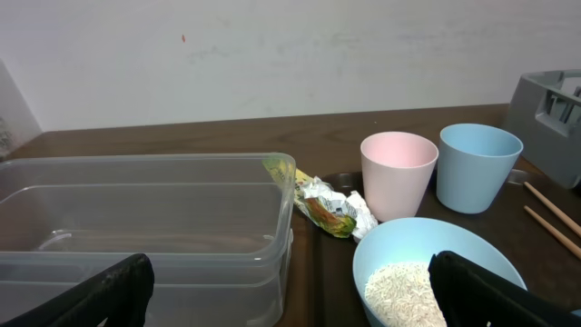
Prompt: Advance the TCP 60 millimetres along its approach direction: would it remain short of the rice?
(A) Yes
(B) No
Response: A

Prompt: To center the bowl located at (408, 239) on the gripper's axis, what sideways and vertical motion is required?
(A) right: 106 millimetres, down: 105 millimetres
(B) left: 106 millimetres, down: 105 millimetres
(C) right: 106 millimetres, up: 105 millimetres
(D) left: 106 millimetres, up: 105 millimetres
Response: A

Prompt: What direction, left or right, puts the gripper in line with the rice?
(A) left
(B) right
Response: B

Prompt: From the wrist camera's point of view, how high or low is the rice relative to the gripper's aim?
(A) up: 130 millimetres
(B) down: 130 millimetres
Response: B

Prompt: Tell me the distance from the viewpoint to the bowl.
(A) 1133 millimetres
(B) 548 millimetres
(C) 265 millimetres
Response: C

